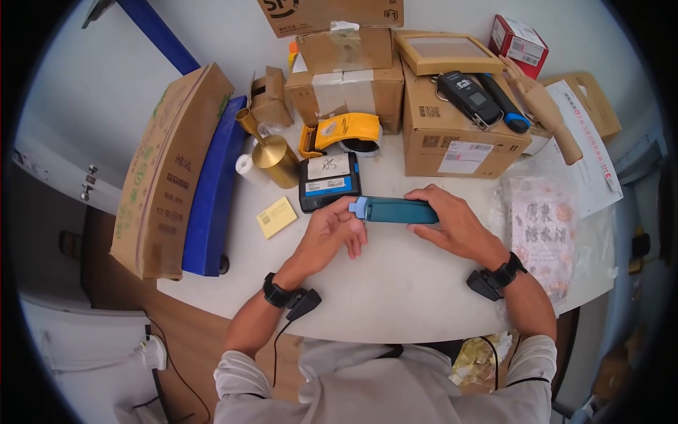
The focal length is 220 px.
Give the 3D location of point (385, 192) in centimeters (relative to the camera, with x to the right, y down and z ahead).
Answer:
(8.3, -3.5, 40.0)

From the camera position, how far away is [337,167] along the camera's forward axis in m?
0.376

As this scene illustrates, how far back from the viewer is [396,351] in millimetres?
387

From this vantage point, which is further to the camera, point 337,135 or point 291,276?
point 337,135

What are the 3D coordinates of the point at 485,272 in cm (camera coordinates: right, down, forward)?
(25.2, 10.8, 30.7)

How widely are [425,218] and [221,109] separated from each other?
1.553 ft

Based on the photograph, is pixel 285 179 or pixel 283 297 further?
pixel 285 179

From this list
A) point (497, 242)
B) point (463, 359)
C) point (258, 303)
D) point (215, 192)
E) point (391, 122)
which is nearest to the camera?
point (497, 242)

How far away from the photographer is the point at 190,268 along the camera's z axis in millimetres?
322

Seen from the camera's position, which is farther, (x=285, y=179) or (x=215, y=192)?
(x=285, y=179)

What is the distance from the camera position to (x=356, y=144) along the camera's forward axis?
408 mm

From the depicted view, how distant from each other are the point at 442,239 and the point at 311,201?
0.733ft

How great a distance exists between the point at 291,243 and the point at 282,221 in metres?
0.047

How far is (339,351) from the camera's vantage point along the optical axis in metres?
0.435

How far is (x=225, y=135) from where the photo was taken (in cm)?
38.6

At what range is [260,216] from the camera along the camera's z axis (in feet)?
1.383

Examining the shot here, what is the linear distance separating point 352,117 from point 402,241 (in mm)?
238

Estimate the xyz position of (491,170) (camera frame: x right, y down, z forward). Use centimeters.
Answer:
(28.1, -7.6, 32.9)

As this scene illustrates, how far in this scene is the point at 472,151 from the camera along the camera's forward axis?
28.7cm

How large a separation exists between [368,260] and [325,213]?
0.138 m

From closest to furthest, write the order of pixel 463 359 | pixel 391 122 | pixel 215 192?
pixel 215 192 < pixel 391 122 < pixel 463 359

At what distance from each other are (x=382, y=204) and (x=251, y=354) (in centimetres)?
36.1

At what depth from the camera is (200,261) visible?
0.322 m
